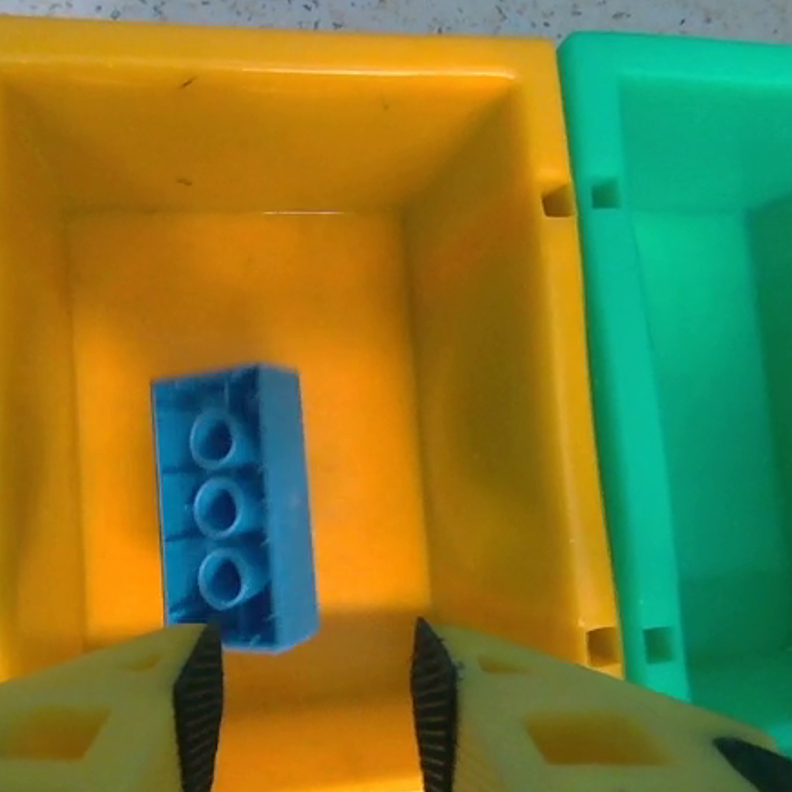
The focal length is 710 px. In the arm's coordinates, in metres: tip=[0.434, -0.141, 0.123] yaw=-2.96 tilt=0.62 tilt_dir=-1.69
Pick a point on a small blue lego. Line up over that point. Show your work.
Small blue lego: pixel (245, 537)
Where the gripper would land: (239, 565)
Gap right in the picture ≈ -0.004 m
Gap up in the picture ≈ 0.012 m
Picture right, in the arm's axes = (cos(yaw), sin(yaw)) = (cos(-2.96), sin(-2.96)) = (-0.984, -0.181)
Picture up, in the arm's axes = (-sin(yaw), cos(yaw)) = (0.181, -0.984)
Move = gap right · picture right + gap up · picture up = -0.004 · (-0.984, -0.181) + 0.012 · (0.181, -0.984) = (0.006, -0.011) m
New position = tip + move = (0.434, -0.141) + (0.006, -0.011) = (0.440, -0.152) m
Distance to move = √(0.006² + (-0.011)²) = 0.013 m
Lined up before the move (within 0.02 m)? 0.013 < 0.02, so yes
